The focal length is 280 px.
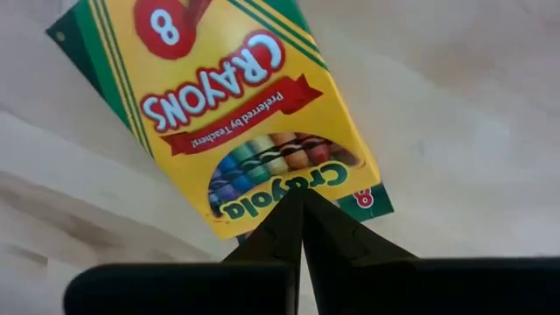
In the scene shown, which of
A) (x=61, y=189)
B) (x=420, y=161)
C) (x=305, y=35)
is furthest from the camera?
(x=61, y=189)

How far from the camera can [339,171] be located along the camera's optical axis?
0.098 metres

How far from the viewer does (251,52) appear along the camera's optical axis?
8.3cm

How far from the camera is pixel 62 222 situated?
141mm

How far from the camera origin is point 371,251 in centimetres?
6.1

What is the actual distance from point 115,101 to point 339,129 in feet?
0.244

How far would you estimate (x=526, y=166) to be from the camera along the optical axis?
0.097 metres

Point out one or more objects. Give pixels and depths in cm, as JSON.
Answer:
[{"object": "yellow crayon box", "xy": [236, 104], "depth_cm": 9.0}]

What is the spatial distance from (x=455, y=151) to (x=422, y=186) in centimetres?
1.7

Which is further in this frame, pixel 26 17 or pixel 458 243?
pixel 458 243

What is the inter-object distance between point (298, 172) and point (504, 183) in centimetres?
7.4

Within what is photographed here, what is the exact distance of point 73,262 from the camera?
156 millimetres

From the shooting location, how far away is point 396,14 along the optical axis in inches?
3.14

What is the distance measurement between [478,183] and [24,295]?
258 mm

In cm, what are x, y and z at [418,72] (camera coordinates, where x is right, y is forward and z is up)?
(4.3, 8.7, 2.6)

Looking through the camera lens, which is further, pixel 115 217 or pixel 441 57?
pixel 115 217

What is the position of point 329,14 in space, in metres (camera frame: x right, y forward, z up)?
(0.015, 0.082, 0.041)

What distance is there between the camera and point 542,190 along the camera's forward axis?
0.332 feet
